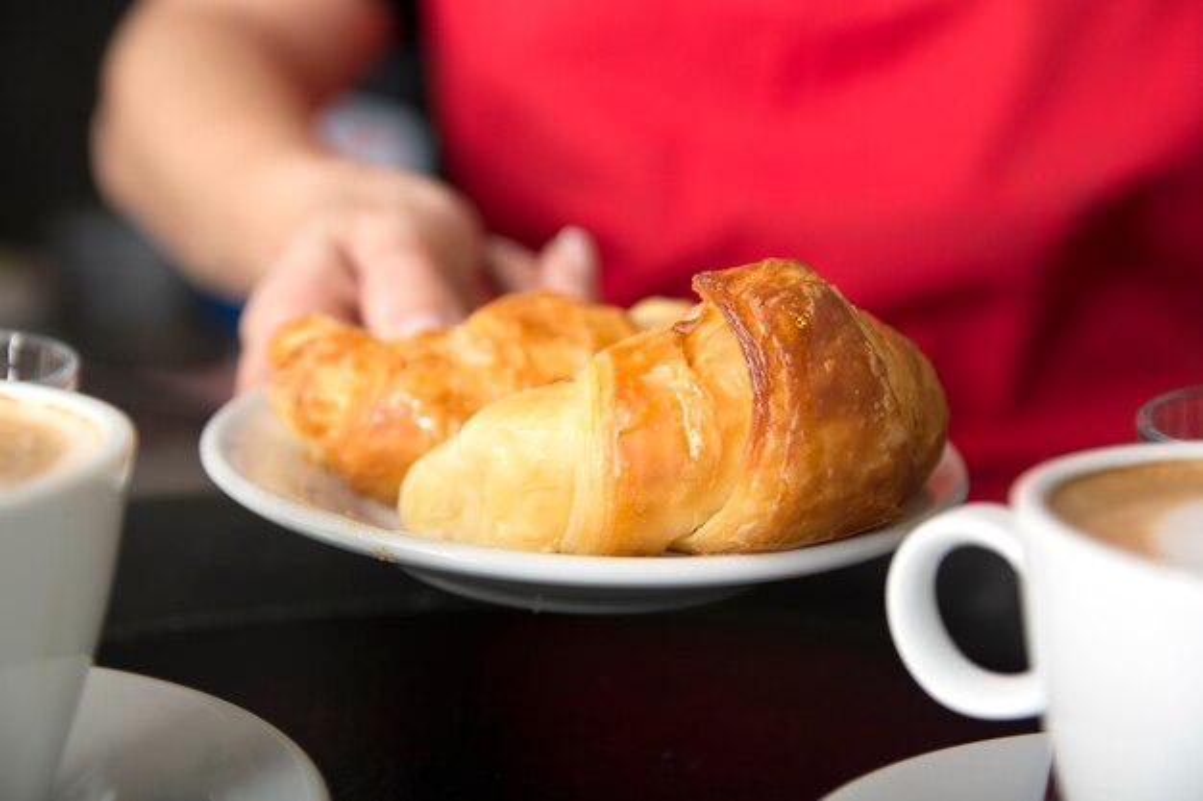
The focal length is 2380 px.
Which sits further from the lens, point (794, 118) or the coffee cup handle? Point (794, 118).
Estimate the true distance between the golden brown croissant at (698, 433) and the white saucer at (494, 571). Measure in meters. Roughly 0.058 metres.
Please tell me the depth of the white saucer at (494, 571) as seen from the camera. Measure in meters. Roughly 0.533 metres.
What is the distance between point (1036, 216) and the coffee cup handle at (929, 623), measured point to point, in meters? Roughly 0.341 metres.
